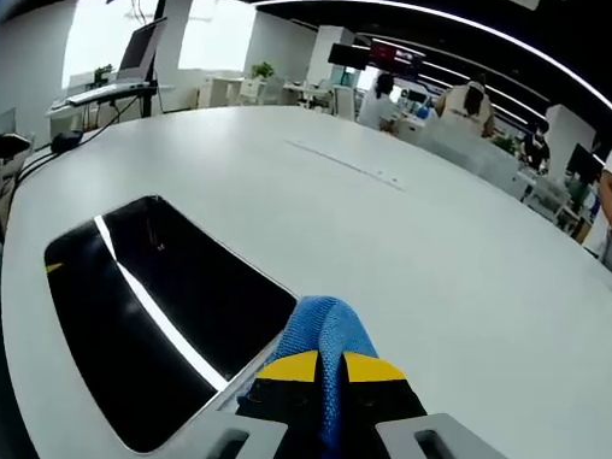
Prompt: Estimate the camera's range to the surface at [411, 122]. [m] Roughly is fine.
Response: Looks like 2.35 metres.

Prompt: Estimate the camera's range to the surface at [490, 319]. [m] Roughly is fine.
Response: Looks like 0.20 metres.

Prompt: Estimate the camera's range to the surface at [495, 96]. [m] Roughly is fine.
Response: Looks like 4.05 metres.

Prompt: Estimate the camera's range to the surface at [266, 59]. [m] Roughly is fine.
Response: Looks like 4.91 metres.

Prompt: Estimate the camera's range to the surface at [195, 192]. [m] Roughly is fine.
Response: Looks like 0.30 metres.

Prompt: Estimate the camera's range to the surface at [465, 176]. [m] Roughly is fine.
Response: Looks like 0.74 metres.

